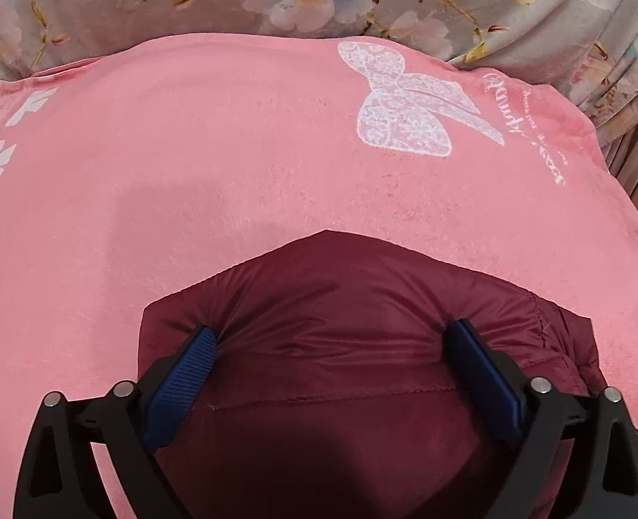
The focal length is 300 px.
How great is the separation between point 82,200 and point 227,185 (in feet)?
0.47

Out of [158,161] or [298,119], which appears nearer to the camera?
[158,161]

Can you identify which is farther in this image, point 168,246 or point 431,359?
point 168,246

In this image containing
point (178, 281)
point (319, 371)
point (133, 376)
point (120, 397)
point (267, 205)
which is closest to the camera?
point (120, 397)

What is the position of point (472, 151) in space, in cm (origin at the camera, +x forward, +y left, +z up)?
(28.1, -17.0, 11.8)

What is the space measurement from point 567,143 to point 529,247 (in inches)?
14.80

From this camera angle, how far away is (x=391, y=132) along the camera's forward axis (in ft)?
0.92

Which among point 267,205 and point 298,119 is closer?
point 267,205

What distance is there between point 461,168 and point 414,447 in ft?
0.86

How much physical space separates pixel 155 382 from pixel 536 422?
4.32 inches

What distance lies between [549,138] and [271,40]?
497 millimetres

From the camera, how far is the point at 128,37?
30.4cm

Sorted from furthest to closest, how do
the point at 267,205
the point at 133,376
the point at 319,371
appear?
the point at 267,205, the point at 133,376, the point at 319,371

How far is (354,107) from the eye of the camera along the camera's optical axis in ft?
0.97

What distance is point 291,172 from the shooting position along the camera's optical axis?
23.5 centimetres

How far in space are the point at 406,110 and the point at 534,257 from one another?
0.708 ft

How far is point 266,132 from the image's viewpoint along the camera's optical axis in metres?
0.26

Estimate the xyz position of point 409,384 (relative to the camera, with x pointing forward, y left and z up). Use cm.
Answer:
(9.5, -3.2, -4.5)

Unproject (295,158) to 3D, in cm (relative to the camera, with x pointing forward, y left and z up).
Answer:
(24.3, 2.0, 8.6)

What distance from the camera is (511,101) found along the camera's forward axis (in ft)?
1.29

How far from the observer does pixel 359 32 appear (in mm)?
387

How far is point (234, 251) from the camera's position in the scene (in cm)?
19.4

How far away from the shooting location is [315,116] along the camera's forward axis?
278 mm
